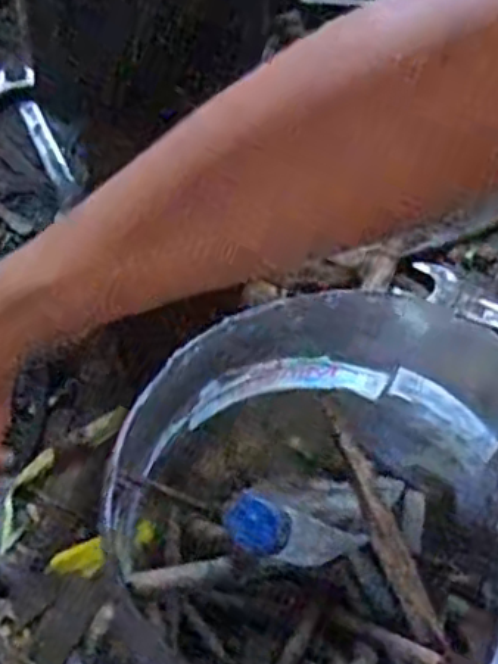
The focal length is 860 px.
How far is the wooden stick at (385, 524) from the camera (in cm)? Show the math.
Edges: (324, 400), (434, 647)
Real span ≈ 17.4 cm
Span in pixels = sqrt((434 - 324)^2 + (647 - 400)^2) = 270 px
Depth = focal length * real span / span in pixels = 860 * 17.4 / 270 = 55.4 cm
